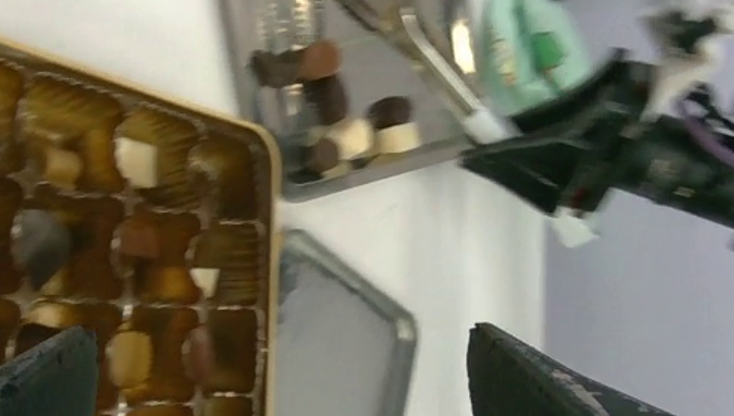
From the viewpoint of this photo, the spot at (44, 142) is 0.241 m away.
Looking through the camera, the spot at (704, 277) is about 0.821 m away.
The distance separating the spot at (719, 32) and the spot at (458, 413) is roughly 0.378 m.
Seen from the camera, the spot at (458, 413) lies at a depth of 0.609 m.
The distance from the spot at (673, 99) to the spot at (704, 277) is 0.468 m.
